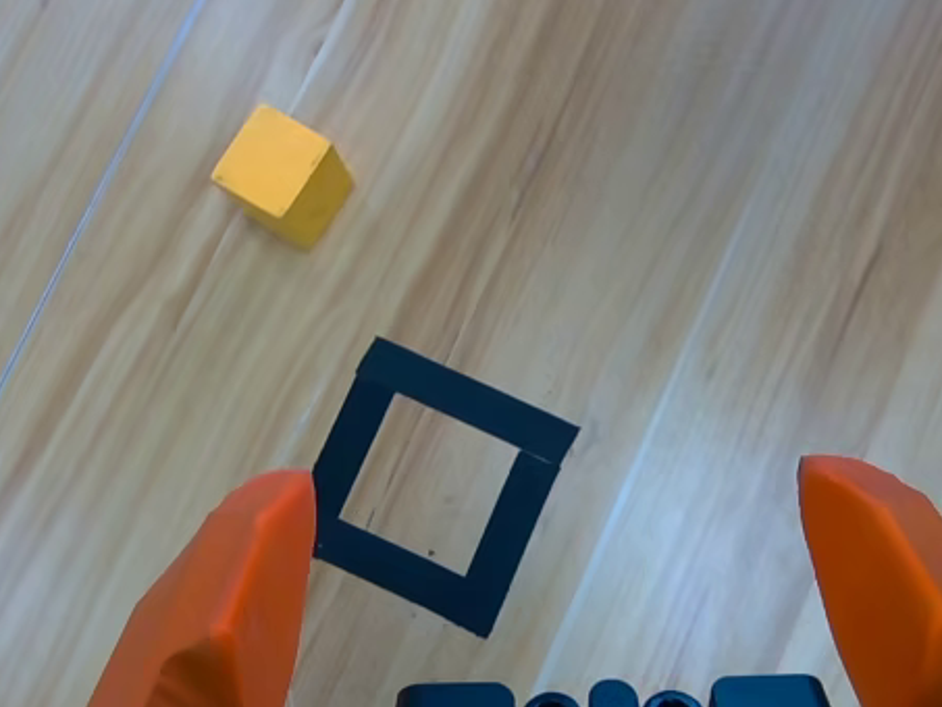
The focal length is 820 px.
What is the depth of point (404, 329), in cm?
37.6
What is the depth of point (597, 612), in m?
0.357
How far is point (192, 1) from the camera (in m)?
0.400
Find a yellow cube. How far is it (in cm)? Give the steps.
Location: (281, 169)
Edges: (232, 140), (338, 211)
Size in the image = √((338 - 232)² + (211 - 140)²) = 128 px
Actual size ≈ 5.3 cm
Depth = focal length × actual size / size in the image = 820 × 5.3 / 128 = 34.0 cm
